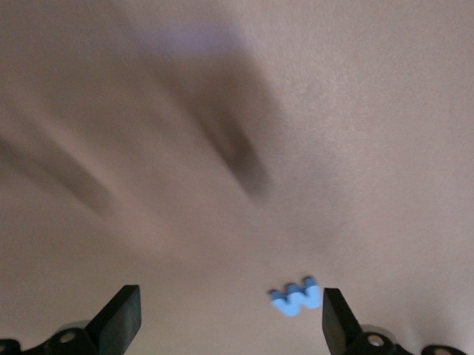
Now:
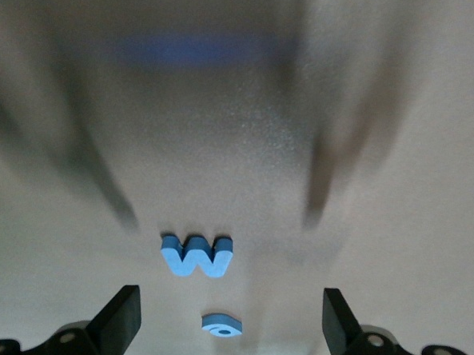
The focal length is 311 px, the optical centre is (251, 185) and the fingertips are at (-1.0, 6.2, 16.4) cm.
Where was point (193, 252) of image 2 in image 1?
[292, 296]
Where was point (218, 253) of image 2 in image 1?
[308, 289]
